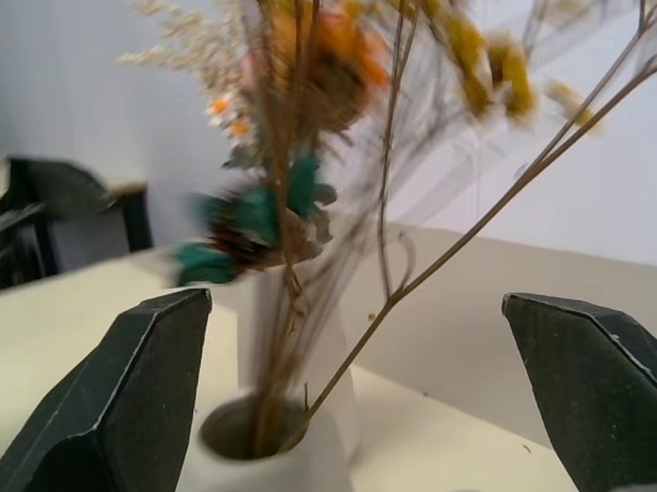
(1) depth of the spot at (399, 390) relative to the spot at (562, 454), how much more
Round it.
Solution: 31 cm.
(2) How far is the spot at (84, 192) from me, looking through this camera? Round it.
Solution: 22 cm.
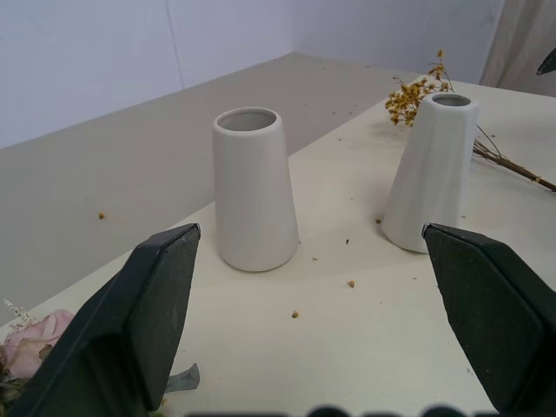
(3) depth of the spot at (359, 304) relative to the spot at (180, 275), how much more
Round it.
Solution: 20 cm.
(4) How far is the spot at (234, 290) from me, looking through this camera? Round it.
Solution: 31 cm.
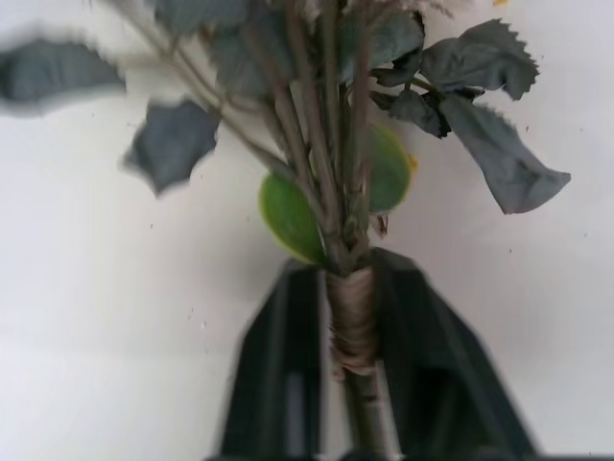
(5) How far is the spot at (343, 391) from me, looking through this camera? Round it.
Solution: 10 cm.
